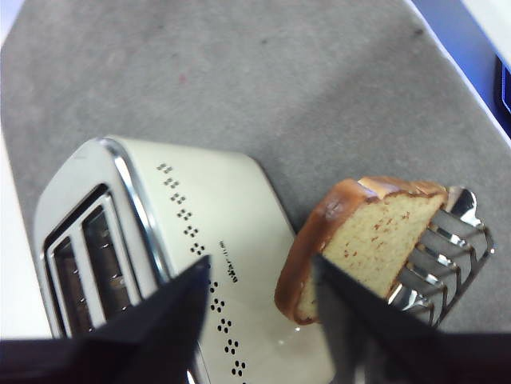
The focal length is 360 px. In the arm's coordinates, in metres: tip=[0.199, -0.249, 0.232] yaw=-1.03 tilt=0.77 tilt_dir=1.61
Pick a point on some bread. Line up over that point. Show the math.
Bread: at (363, 241)
Where the gripper would land: (443, 224)
Gap right in the image ≈ -0.022 m
Gap up in the image ≈ -0.003 m
Image right, in the arm's axes = (cos(yaw), sin(yaw)) = (cos(-1.03), sin(-1.03)) = (0.515, -0.857)
Image up, in the arm's axes = (-sin(yaw), cos(yaw)) = (0.857, 0.515)
Move = gap right * image right + gap up * image up = -0.022 * (0.515, -0.857) + (-0.003) * (0.857, 0.515) = (-0.014, 0.017) m
Goal = tip + move = (0.199, -0.249) + (-0.014, 0.017) = (0.185, -0.232) m
Distance to move = sqrt((-0.014)^2 + 0.017^2) = 0.022 m
Already lined up (within 0.02 m)? 0.022 >= 0.02, so no
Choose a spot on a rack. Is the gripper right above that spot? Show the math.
Rack: at (451, 256)
Where the gripper would land: (443, 224)
Gap right in the image ≈ 0.006 m
Gap up in the image ≈ -0.025 m
Image right, in the arm's axes = (cos(yaw), sin(yaw)) = (cos(-1.03), sin(-1.03)) = (0.515, -0.857)
Image up, in the arm's axes = (-sin(yaw), cos(yaw)) = (0.857, 0.515)
Move = gap right * image right + gap up * image up = 0.006 * (0.515, -0.857) + (-0.025) * (0.857, 0.515) = (-0.018, -0.018) m
Goal = tip + move = (0.199, -0.249) + (-0.018, -0.018) = (0.181, -0.267) m
Distance to move = sqrt((-0.018)^2 + (-0.018)^2) = 0.025 m
Lined up (within 0.02 m)? 0.025 >= 0.02, so no
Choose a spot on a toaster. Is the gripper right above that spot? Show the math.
Toaster: at (216, 241)
Where the gripper would land: (443, 224)
Gap right in the image ≈ -0.120 m
Gap up in the image ≈ -0.008 m
Image right, in the arm's axes = (cos(yaw), sin(yaw)) = (cos(-1.03), sin(-1.03)) = (0.515, -0.857)
Image up, in the arm's axes = (-sin(yaw), cos(yaw)) = (0.857, 0.515)
Move = gap right * image right + gap up * image up = -0.120 * (0.515, -0.857) + (-0.008) * (0.857, 0.515) = (-0.069, 0.099) m
Goal = tip + move = (0.199, -0.249) + (-0.069, 0.099) = (0.130, -0.150) m
Distance to move = sqrt((-0.069)^2 + 0.099^2) = 0.121 m
Lined up (within 0.02 m)? 0.121 >= 0.02, so no
